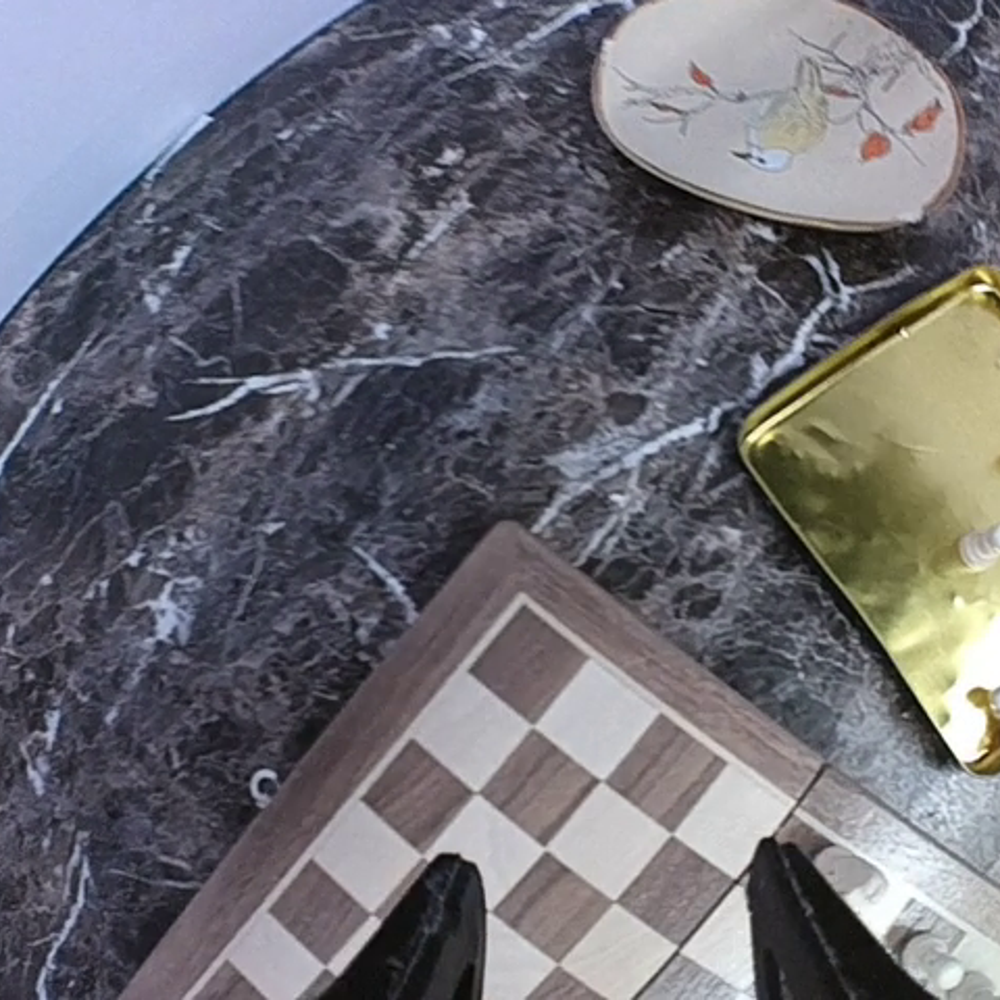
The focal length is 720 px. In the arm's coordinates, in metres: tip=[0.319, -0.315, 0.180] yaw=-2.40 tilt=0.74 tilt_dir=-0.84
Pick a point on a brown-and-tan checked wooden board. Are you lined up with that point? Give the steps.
Brown-and-tan checked wooden board: pixel (532, 738)
Going straight down, the gripper lands at: (613, 796)
Offset right in the picture ≈ -0.027 m
Offset up in the picture ≈ 0.021 m
Picture right, in the arm's axes = (cos(yaw), sin(yaw)) = (cos(-2.40), sin(-2.40)) = (-0.737, -0.675)
Picture up, in the arm's axes = (-sin(yaw), cos(yaw)) = (0.675, -0.737)
Move = offset right · picture right + offset up · picture up = -0.027 · (-0.737, -0.675) + 0.021 · (0.675, -0.737) = (0.034, 0.003) m
Goal = tip + move = (0.319, -0.315) + (0.034, 0.003) = (0.353, -0.312) m
Length of the move = √(0.034² + 0.003²) = 0.034 m
Lined up (within 0.02 m)? 0.034 ≥ 0.02, so no
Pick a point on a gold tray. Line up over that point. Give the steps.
Gold tray: pixel (884, 457)
Going straight down, the gripper lands at: (613, 796)
Offset right in the picture ≈ 0.115 m
Offset up in the picture ≈ 0.127 m
Picture right, in the arm's axes = (cos(yaw), sin(yaw)) = (cos(-2.40), sin(-2.40)) = (-0.737, -0.675)
Picture up, in the arm's axes = (-sin(yaw), cos(yaw)) = (0.675, -0.737)
Move = offset right · picture right + offset up · picture up = 0.115 · (-0.737, -0.675) + 0.127 · (0.675, -0.737) = (0.001, -0.171) m
Goal = tip + move = (0.319, -0.315) + (0.001, -0.171) = (0.320, -0.486) m
Length of the move = √(0.001² + (-0.171)²) = 0.171 m
Lined up to begin with (within 0.02 m)? 0.171 ≥ 0.02, so no
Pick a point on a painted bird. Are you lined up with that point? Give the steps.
Painted bird: pixel (788, 126)
Going straight down, the gripper lands at: (613, 796)
Offset right in the picture ≈ 0.097 m
Offset up in the picture ≈ 0.307 m
Picture right, in the arm's axes = (cos(yaw), sin(yaw)) = (cos(-2.40), sin(-2.40)) = (-0.737, -0.675)
Picture up, in the arm's axes = (-sin(yaw), cos(yaw)) = (0.675, -0.737)
Move = offset right · picture right + offset up · picture up = 0.097 · (-0.737, -0.675) + 0.307 · (0.675, -0.737) = (0.136, -0.292) m
Goal = tip + move = (0.319, -0.315) + (0.136, -0.292) = (0.455, -0.607) m
Length of the move = √(0.136² + (-0.292)²) = 0.322 m
Lined up (within 0.02 m)? 0.322 ≥ 0.02, so no
